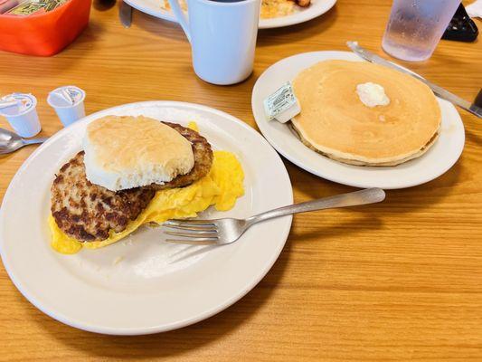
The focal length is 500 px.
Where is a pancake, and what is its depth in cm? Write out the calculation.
Pixel: (363, 122)
Edge pixels: (297, 97), (438, 129)
Apparent span = sqrt((438 - 297)^2 + (129 - 97)^2) = 145 px
Physical span ≈ 15.1 cm
Distance = focal length * physical span / apparent span = 500 * 15.1 / 145 = 52.1 cm
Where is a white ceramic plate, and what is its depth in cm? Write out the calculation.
Pixel: (347, 171)
Edge pixels: (251, 99), (447, 169)
Apparent span = sqrt((447 - 251)^2 + (169 - 99)^2) = 208 px
Physical span ≈ 20.9 cm
Distance = focal length * physical span / apparent span = 500 * 20.9 / 208 = 50.2 cm
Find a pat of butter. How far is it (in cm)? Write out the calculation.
Pixel: (282, 104)
Edge pixels: (270, 119), (292, 87)
Apparent span = sqrt((292 - 270)^2 + (119 - 87)^2) = 39 px
Physical span ≈ 4.1 cm
Distance = focal length * physical span / apparent span = 500 * 4.1 / 39 = 52.6 cm
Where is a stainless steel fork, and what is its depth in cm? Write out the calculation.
Pixel: (240, 226)
Edge pixels: (167, 239), (384, 194)
Apparent span = sqrt((384 - 167)^2 + (239 - 194)^2) = 222 px
Physical span ≈ 19.6 cm
Distance = focal length * physical span / apparent span = 500 * 19.6 / 222 = 44.1 cm
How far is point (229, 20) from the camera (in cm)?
54.6
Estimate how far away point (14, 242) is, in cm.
41.4
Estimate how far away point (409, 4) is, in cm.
65.6
